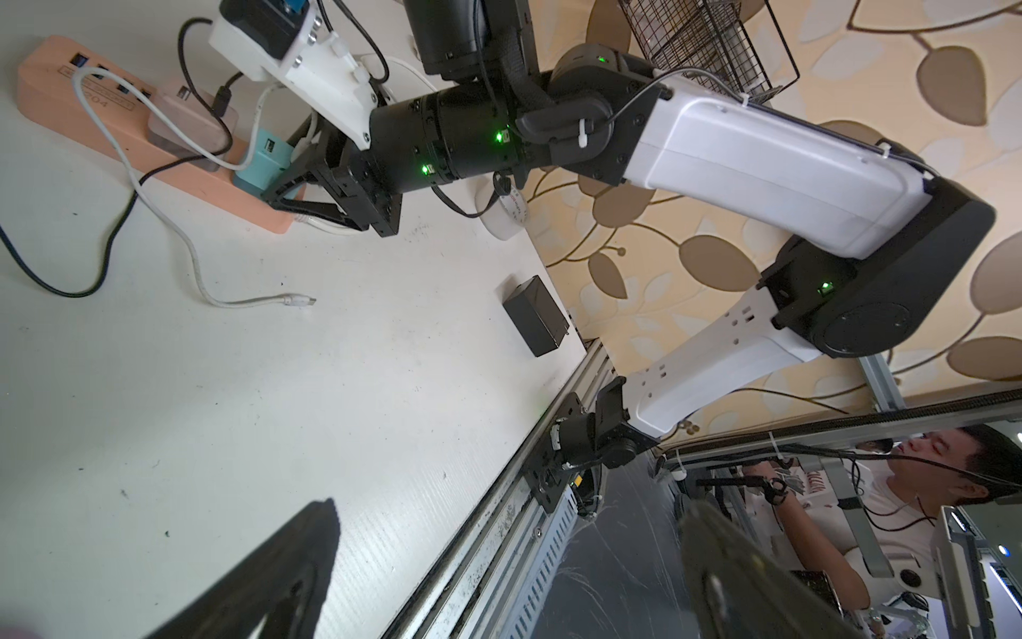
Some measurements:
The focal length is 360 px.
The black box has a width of 2.9in.
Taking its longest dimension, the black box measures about 4.2in.
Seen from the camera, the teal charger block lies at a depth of 11.1in.
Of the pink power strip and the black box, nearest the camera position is the pink power strip.
